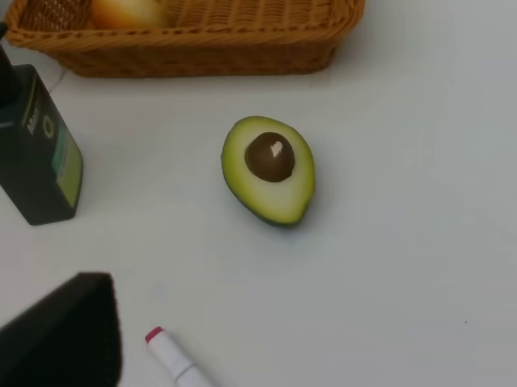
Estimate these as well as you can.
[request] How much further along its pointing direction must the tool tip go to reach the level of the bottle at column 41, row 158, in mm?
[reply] 289
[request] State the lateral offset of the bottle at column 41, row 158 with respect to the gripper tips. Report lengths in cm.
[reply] left 19.9
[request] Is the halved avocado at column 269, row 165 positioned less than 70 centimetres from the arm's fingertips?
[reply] Yes
